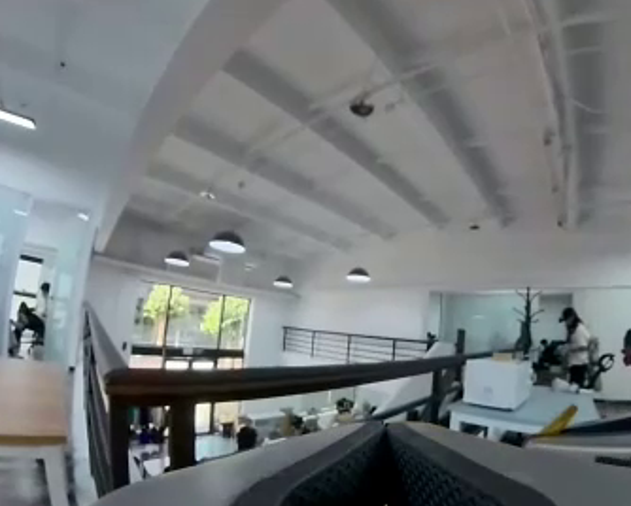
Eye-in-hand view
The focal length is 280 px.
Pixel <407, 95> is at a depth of 2.55m.
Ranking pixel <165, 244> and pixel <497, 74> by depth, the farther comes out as pixel <165, 244>.
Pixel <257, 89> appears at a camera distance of 2.99m.
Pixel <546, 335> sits 3.93m from the camera.
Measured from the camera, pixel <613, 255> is 3.25m away.
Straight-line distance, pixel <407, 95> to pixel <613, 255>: 4.44m.
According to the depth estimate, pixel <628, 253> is 3.06m from the camera.
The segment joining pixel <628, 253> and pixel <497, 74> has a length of 4.00m.
